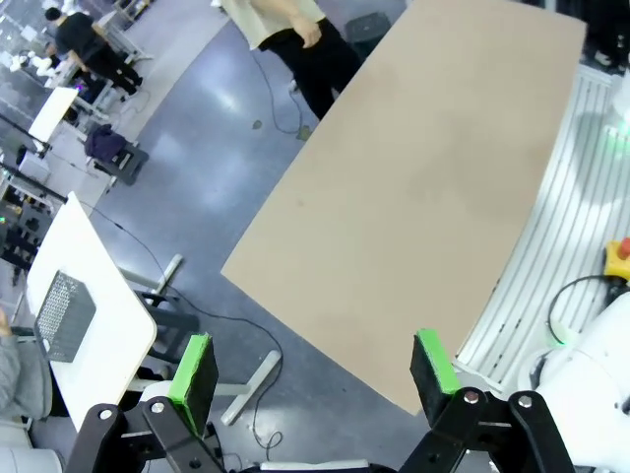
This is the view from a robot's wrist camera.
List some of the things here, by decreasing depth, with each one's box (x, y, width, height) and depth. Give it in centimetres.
black chair: [94, 143, 55, 42], 286.4 cm
dark purple jacket: [84, 124, 43, 39], 257.3 cm
white desk: [29, 88, 49, 63], 239.9 cm
black chair: [136, 292, 64, 73], 188.7 cm
black chair: [345, 12, 46, 48], 172.5 cm
gray perforated panel: [34, 271, 61, 92], 103.3 cm
white desk: [27, 193, 130, 238], 102.0 cm

